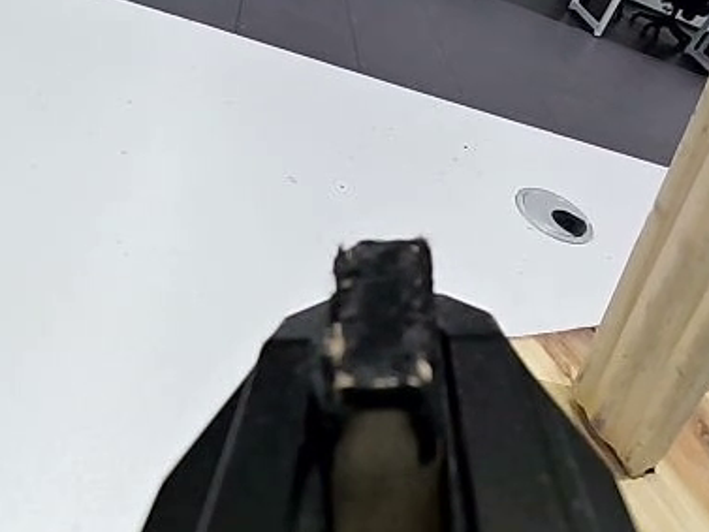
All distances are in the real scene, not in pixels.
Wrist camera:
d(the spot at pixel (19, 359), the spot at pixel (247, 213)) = 12.4 centimetres
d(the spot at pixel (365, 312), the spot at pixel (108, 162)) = 25.9 centimetres
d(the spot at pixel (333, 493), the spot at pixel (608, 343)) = 16.1 centimetres
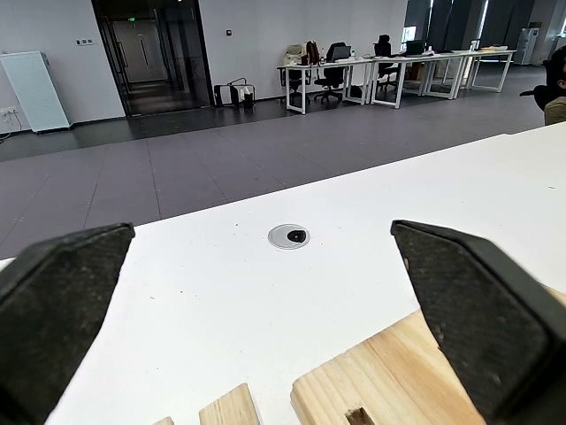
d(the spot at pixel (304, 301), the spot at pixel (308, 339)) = 4.7 centimetres
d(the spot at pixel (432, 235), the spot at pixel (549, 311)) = 3.1 centimetres
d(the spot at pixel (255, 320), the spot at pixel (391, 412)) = 14.0 centimetres
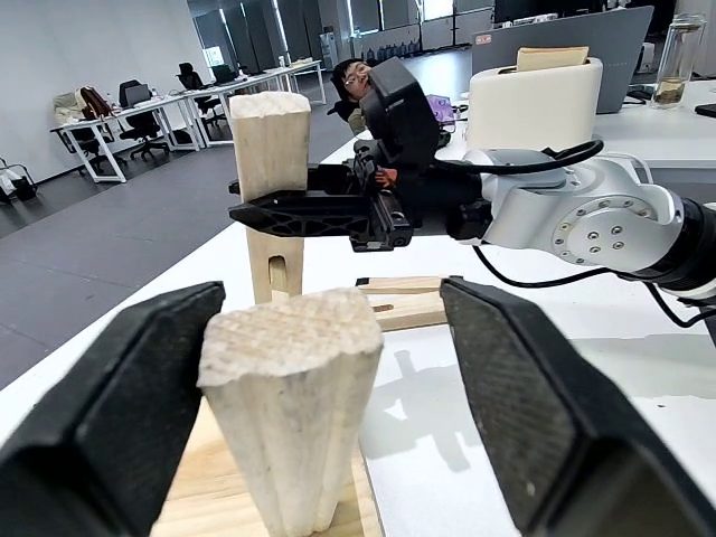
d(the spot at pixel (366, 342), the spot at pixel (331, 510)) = 15.4 centimetres
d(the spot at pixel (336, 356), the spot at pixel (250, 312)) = 2.9 centimetres
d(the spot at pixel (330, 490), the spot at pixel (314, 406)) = 9.6 centimetres
